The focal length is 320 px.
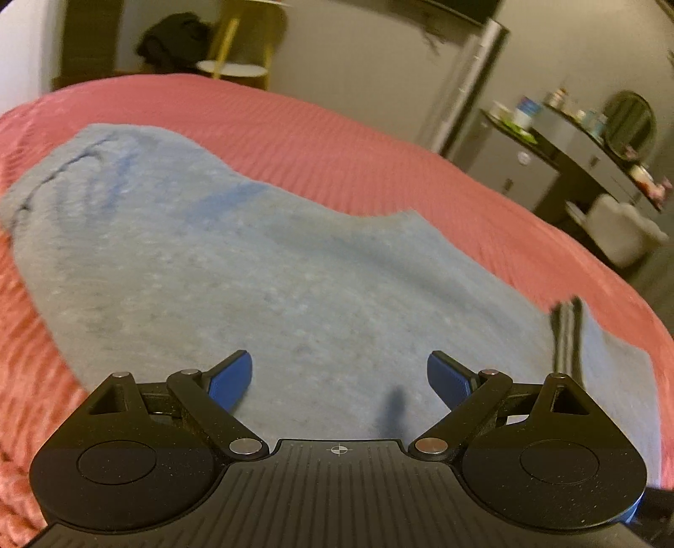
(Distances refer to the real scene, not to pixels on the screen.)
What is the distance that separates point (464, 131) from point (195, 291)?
150.9cm

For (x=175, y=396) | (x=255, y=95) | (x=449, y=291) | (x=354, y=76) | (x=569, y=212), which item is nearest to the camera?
(x=175, y=396)

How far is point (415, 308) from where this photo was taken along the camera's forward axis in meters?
0.22

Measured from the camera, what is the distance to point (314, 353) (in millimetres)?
163

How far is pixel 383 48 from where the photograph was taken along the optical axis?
4.331 feet

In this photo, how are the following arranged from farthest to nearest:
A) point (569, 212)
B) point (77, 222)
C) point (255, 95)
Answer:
point (569, 212)
point (255, 95)
point (77, 222)

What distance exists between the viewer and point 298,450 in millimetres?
61

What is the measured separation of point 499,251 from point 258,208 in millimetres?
324

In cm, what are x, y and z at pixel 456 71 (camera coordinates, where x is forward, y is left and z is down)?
(131.3, -61.1, -110.1)

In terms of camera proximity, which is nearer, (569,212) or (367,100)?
(569,212)

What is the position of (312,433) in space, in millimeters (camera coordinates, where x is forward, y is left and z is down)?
(136, 13, 71)

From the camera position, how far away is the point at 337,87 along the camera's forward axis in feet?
4.97

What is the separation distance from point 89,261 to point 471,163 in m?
1.41

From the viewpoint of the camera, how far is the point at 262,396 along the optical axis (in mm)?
140

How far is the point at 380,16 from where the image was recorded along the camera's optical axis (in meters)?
1.20

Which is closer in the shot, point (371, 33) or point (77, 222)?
point (77, 222)

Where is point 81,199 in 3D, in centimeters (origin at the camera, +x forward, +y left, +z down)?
(16.5, 18.7, -5.9)

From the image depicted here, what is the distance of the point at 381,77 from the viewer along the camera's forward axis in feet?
4.71

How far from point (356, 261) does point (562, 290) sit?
370mm

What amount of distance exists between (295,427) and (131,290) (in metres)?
0.11

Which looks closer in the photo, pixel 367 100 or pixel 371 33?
pixel 371 33

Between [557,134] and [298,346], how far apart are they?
1.51m

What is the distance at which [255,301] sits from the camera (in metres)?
0.17
